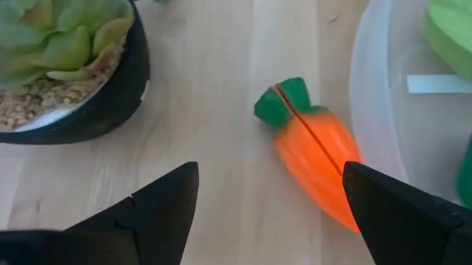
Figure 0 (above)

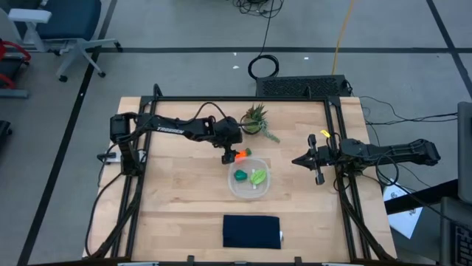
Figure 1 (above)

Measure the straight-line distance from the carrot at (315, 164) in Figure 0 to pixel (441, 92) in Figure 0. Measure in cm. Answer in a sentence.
The direct distance between the carrot at (315, 164) in Figure 0 and pixel (441, 92) in Figure 0 works out to 10.6 cm.

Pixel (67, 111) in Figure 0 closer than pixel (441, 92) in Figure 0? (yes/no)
Yes.

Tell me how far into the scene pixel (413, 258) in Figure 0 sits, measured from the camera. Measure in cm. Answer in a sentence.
The distance from the camera to pixel (413, 258) in Figure 0 is 6.8 cm.

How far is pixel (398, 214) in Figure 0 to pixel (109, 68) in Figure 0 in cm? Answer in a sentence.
As the crow flies, pixel (398, 214) in Figure 0 to pixel (109, 68) in Figure 0 is 12.7 cm.

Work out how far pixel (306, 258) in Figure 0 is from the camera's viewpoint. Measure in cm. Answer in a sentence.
Looking through the camera, pixel (306, 258) in Figure 0 is about 15.1 cm away.

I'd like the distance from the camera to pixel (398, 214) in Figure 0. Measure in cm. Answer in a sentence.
Seen from the camera, pixel (398, 214) in Figure 0 lies at a depth of 7.3 cm.

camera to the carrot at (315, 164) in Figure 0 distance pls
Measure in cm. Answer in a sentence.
The carrot at (315, 164) in Figure 0 is at a depth of 13.2 cm.

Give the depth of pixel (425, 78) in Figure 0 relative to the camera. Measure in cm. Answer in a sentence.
Pixel (425, 78) in Figure 0 is at a depth of 16.7 cm.

